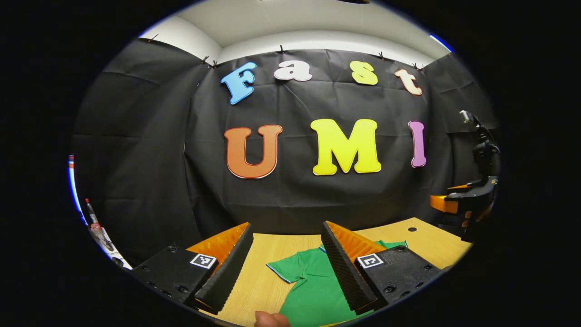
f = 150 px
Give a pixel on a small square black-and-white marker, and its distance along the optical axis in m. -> (203, 260), 0.058 m
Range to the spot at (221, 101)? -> 0.787 m
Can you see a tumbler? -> nope
